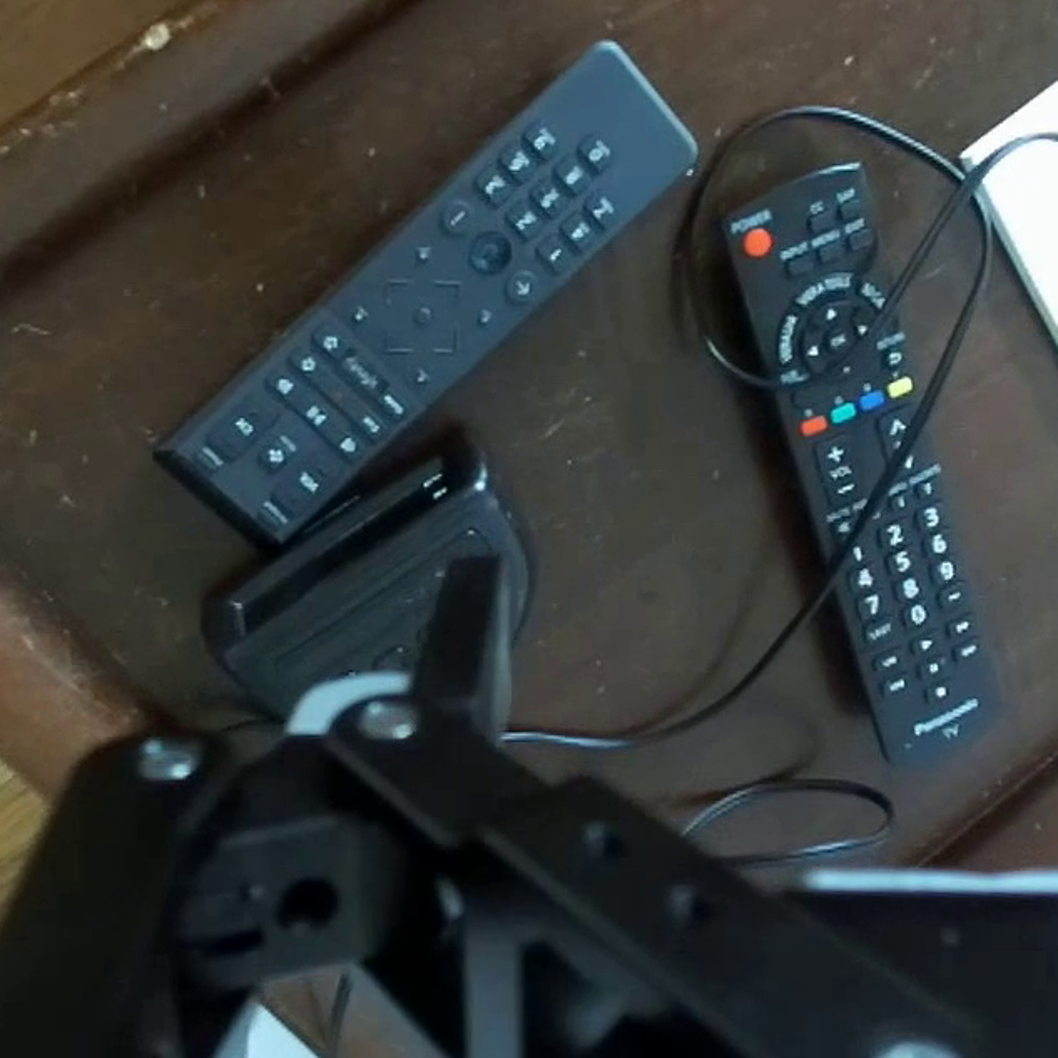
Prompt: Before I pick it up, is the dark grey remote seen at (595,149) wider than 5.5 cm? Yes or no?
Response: no

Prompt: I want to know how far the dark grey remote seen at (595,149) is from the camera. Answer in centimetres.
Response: 35.3 cm.

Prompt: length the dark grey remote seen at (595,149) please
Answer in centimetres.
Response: I make the dark grey remote seen at (595,149) about 17.6 cm.

